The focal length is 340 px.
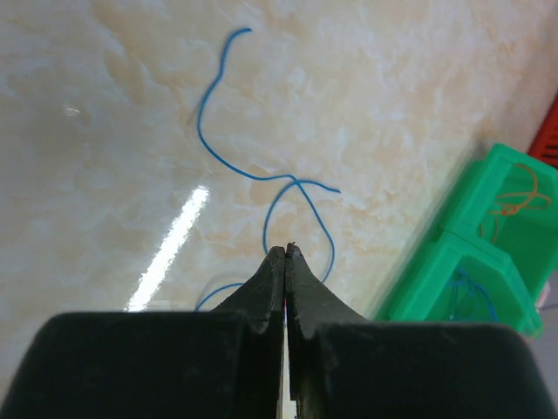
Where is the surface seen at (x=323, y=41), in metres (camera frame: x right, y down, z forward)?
(0.029, -0.121, 0.244)

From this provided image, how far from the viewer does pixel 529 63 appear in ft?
1.422

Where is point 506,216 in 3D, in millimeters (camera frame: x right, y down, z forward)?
(326, 10, 492)

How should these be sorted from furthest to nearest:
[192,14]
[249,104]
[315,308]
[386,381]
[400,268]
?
[400,268] > [249,104] > [192,14] > [315,308] > [386,381]

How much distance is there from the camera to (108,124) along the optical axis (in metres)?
0.180

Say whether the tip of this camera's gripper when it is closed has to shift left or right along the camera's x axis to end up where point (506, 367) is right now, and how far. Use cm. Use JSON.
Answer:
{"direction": "right", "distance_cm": 1.9}

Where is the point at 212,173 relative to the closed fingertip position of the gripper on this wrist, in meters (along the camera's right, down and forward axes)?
(-0.047, -0.043, 0.073)

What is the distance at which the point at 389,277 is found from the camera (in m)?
0.375

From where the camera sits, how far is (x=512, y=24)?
0.385 meters

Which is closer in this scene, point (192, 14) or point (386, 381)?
point (386, 381)

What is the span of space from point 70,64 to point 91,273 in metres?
0.112

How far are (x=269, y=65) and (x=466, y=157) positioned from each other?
29.0 cm

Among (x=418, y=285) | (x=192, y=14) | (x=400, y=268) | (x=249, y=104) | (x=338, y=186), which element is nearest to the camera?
(x=192, y=14)

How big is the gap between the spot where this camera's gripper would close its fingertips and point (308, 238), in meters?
0.140

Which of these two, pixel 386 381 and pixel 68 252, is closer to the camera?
pixel 386 381

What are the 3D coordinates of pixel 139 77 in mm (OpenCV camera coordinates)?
(-77, -72, 182)

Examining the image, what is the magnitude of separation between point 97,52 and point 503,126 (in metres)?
0.466

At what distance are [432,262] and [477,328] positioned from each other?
361 millimetres

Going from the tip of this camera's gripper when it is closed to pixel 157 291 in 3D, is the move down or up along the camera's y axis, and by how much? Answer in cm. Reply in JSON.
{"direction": "down", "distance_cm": 3.4}

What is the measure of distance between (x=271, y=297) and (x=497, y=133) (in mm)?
459

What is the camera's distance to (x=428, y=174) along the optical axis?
0.366 meters

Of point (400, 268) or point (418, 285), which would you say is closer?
point (418, 285)

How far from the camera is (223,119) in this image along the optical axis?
0.216 m

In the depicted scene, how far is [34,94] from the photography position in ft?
0.520

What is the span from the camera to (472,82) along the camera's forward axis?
0.369 meters

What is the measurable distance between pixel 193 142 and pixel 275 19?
0.316 feet

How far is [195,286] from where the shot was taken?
0.779 ft
